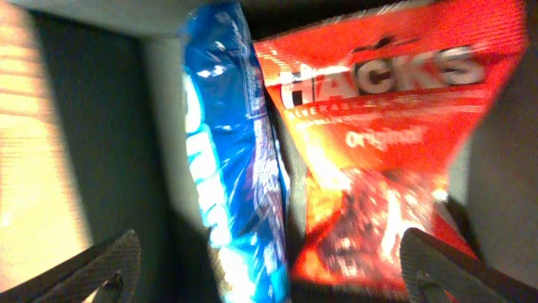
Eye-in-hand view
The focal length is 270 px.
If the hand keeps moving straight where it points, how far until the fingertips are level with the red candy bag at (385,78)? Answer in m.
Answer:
The red candy bag at (385,78): 0.058 meters.
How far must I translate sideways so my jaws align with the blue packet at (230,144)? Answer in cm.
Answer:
Estimate: 1.8 centimeters to the left.
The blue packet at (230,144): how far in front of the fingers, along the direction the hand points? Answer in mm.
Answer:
That'd be 56 millimeters.
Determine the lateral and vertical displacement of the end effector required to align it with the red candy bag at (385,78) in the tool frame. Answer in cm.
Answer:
The gripper should go 5.5 centimeters to the right and 4.9 centimeters up.
